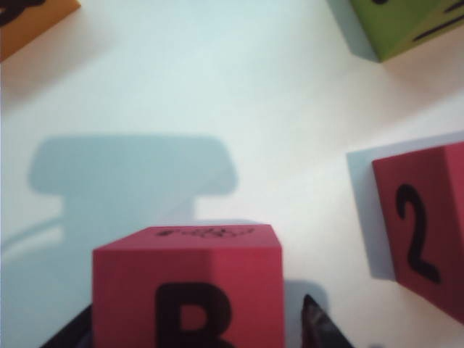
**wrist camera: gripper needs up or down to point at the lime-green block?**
up

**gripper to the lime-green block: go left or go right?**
right

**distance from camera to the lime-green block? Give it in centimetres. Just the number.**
11

